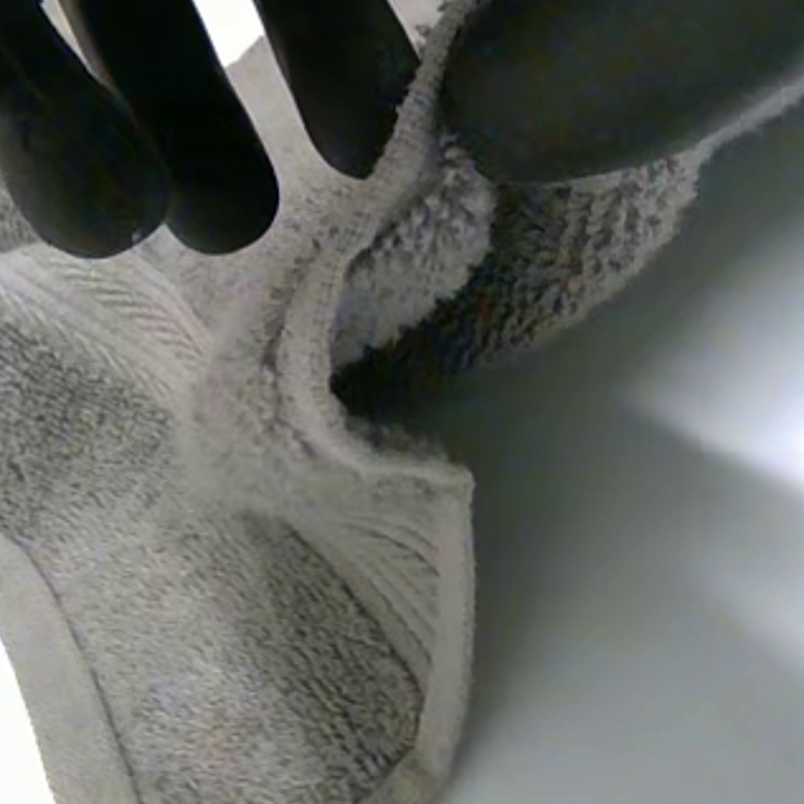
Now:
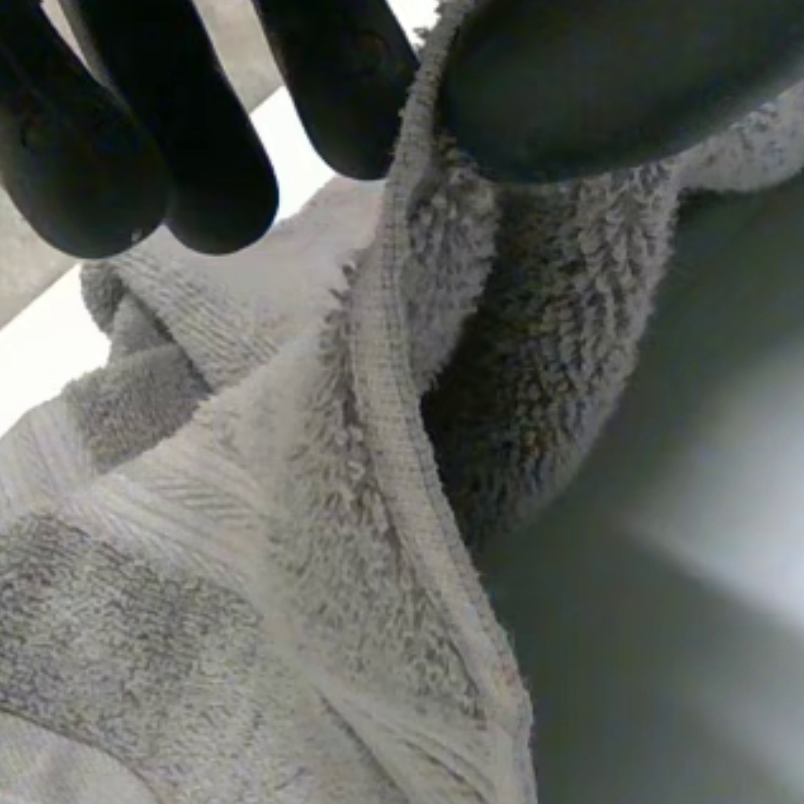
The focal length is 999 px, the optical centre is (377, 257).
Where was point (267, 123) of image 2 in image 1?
[202, 3]
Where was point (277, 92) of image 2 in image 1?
out of view
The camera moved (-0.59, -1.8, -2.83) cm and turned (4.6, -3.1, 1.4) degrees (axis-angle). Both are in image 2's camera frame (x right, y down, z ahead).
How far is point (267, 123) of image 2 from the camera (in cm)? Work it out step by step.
Match in image 1: (202, 3)
Lens distortion: small
Without the rotation = (202, 3) rotated by (-4.6, 3.1, -1.4) degrees = (255, 92)
Disparity in y = 92 − 123 = -31 px
Pixels from centre = 92 − 257 = -165 px
Depth = (focal length × move down − pixels from centre × move ahead) ÷ disparity = (999 × (-1.8) − (-165) × (-2.83)) ÷ (-31) = (-1798.2 − 466.95) ÷ (-31) = -2265.15 ÷ (-31) = 73.1 cm
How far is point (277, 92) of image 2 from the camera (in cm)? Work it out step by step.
Match in image 1: out of view, so can't triangulate
Depth ≈ 79.0 cm
